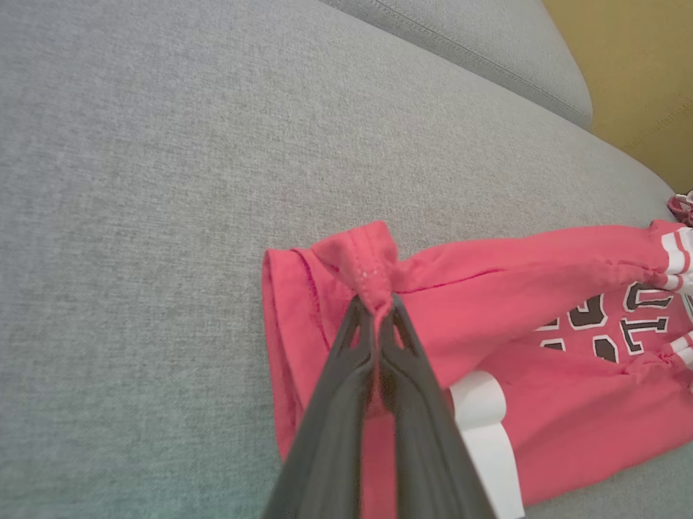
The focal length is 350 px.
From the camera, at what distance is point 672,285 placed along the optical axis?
0.232 m

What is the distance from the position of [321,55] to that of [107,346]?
210mm

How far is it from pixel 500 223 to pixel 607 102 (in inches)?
25.98

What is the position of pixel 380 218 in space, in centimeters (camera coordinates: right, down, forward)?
(1.7, -2.1, 18.3)

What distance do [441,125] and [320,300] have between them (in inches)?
7.01

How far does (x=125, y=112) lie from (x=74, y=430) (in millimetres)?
123

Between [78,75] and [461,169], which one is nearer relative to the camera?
[78,75]

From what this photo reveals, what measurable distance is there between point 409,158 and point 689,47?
27.40 inches

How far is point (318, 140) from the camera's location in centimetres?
19.2

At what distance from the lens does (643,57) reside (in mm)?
603

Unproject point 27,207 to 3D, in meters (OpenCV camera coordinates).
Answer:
(-0.107, -0.017, 0.123)

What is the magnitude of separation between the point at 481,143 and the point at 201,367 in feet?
0.787

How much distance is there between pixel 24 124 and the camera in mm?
136

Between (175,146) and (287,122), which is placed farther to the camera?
(287,122)

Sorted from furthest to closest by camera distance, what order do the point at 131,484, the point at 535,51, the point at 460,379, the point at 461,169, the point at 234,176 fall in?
the point at 535,51 → the point at 461,169 → the point at 234,176 → the point at 460,379 → the point at 131,484

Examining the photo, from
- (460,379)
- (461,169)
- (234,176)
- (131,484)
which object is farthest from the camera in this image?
(461,169)

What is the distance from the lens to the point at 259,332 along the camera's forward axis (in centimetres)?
13.5

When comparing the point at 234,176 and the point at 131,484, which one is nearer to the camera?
the point at 131,484

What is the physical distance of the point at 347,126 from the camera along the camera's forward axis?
20.7 cm

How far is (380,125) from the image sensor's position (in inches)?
8.66

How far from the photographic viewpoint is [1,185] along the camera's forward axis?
123mm

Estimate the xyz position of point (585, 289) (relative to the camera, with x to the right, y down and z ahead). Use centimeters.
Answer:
(12.5, 1.6, 17.4)

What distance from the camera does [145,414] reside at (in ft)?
0.363
